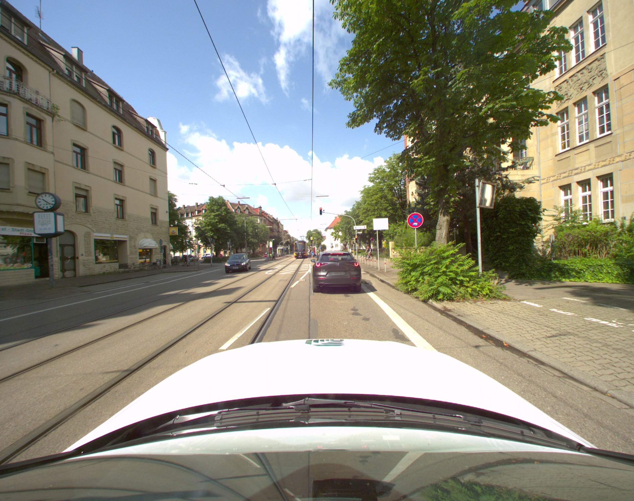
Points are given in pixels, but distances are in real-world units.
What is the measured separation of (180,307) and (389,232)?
20241 mm

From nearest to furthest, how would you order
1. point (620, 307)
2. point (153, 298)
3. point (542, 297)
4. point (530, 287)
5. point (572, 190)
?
point (620, 307)
point (542, 297)
point (530, 287)
point (153, 298)
point (572, 190)

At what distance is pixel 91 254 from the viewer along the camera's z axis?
1969cm

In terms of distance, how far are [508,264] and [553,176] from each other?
27.7ft

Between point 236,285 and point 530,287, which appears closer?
point 530,287

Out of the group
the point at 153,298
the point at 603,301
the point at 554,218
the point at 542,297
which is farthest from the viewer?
the point at 554,218

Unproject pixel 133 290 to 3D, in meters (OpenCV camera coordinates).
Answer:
(-9.43, 2.07, 11.88)

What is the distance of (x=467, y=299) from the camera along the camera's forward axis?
6544 mm

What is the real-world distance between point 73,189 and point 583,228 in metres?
32.3

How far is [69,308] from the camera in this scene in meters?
7.93

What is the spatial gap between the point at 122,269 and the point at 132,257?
1.71 meters

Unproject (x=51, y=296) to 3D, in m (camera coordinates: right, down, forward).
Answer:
(-12.55, 2.20, 11.05)

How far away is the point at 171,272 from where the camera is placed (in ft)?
76.5

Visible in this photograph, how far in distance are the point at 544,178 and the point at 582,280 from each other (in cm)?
871

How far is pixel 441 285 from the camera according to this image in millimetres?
6745

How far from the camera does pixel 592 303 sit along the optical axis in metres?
5.36

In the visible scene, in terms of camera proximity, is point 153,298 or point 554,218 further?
point 554,218

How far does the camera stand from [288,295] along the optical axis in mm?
8083

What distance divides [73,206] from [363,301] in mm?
23859

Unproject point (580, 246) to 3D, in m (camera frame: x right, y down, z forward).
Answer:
(12.01, -0.12, 11.00)

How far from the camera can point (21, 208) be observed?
14.1m

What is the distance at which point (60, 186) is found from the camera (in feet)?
57.3

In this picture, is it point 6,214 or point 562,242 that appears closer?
point 562,242
